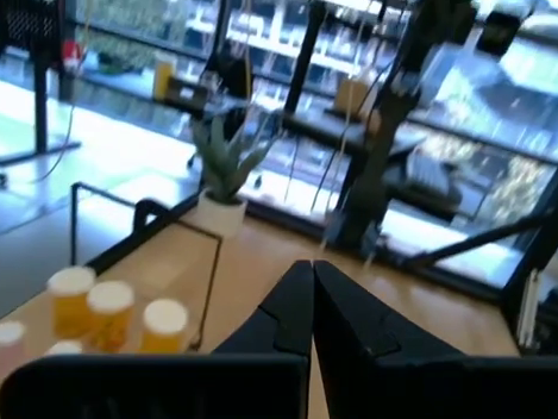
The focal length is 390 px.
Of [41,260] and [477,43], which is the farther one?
[41,260]

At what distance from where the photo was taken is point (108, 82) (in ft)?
7.41

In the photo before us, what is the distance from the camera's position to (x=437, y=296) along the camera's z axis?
0.82m

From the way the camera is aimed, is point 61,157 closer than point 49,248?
No

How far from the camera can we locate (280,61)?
3183 mm

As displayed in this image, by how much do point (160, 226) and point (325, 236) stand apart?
0.37 meters

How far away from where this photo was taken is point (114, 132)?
11.752ft

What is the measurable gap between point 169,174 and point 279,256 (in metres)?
2.60

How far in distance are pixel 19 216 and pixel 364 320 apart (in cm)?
251.4

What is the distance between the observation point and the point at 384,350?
0.196ft

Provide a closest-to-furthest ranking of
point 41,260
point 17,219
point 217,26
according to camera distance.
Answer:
point 41,260 → point 17,219 → point 217,26

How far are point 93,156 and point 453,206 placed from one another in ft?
9.31

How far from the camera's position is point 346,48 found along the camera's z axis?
1474 mm

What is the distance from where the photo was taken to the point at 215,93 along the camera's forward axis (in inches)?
90.36

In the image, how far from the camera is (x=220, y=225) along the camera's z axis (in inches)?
31.17

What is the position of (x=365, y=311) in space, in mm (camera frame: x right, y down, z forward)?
(17, 20, 74)

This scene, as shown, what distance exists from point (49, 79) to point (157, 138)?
1.03 meters

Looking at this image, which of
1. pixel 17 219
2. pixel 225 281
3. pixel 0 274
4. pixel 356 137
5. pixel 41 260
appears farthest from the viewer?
pixel 17 219

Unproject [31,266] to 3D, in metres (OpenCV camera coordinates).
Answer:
(-1.169, 0.267, 1.790)

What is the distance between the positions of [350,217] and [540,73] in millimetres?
3123

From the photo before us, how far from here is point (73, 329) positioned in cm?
42.6

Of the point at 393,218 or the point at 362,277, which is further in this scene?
the point at 393,218

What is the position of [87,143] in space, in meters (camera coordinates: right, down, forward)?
(-1.655, -0.570, 3.303)
